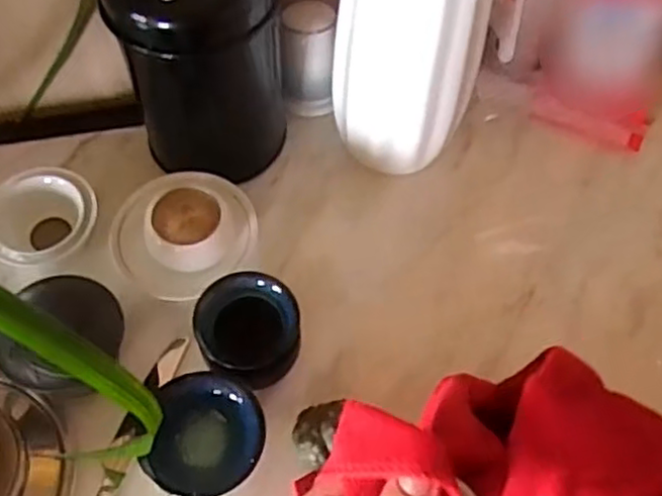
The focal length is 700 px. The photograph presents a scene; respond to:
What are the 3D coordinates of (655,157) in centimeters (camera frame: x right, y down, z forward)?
(24.0, -6.7, 52.5)

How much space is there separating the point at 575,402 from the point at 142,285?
0.28 meters

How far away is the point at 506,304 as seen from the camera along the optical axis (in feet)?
1.52

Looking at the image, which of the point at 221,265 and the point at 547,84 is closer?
the point at 221,265

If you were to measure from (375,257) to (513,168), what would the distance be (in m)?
0.13

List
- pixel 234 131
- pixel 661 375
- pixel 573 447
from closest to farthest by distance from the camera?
pixel 573 447 → pixel 661 375 → pixel 234 131

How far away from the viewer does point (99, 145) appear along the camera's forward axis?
0.53m

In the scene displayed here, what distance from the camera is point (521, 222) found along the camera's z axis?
19.26 inches

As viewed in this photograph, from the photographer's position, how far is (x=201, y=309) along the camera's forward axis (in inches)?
15.57

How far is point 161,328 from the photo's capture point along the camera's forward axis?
446 millimetres

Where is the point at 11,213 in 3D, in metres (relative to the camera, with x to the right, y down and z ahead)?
(-0.212, -0.023, 0.461)

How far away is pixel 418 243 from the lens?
1.578 feet

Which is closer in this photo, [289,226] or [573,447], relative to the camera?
[573,447]

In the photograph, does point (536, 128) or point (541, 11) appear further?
point (536, 128)

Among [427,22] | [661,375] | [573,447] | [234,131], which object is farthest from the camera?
[234,131]

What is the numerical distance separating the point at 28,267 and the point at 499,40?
0.36 m

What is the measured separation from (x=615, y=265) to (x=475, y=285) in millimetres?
96

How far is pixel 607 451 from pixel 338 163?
0.31 metres

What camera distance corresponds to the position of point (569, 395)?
27.1 centimetres

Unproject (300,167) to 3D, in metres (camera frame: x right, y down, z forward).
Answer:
(-0.022, -0.059, 0.513)

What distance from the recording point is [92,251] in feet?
1.50

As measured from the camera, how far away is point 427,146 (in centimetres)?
47.7

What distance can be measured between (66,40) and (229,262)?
194 millimetres
